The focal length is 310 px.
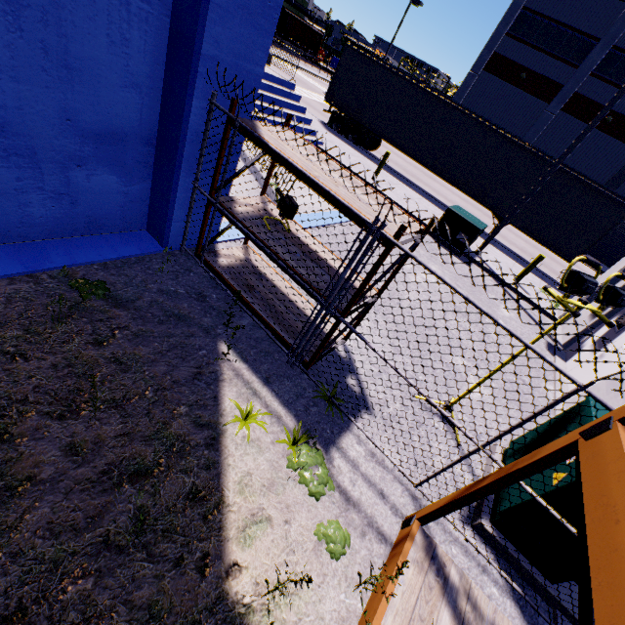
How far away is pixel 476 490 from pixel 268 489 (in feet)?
6.02

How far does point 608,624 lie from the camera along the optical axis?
116cm

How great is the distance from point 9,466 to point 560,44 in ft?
134

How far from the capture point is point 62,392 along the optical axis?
2.80 metres

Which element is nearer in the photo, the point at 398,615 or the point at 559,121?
the point at 398,615

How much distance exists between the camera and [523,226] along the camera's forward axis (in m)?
14.2

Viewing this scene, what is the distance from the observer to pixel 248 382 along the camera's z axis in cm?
371

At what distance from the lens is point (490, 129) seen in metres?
13.9

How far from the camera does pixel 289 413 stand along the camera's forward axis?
3.64 metres

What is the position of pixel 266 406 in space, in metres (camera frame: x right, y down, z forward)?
(-0.53, 1.08, 3.58)

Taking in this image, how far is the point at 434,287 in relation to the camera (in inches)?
321

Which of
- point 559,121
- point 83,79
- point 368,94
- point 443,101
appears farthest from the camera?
point 559,121

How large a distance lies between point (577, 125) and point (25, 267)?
127 ft

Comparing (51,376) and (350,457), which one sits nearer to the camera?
(51,376)

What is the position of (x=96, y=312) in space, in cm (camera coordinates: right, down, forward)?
(-243, 1, 350)

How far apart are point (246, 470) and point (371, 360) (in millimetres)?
2622

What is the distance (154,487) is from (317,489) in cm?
145

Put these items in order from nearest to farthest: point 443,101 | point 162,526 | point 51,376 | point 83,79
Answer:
point 162,526, point 51,376, point 83,79, point 443,101

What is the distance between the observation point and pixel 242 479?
292 cm

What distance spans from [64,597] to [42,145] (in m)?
3.93

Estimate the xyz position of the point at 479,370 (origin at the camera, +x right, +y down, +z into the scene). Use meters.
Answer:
(3.31, 1.15, 6.17)

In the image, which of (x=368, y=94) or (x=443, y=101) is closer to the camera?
(x=443, y=101)

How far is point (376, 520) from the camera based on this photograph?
3191 mm
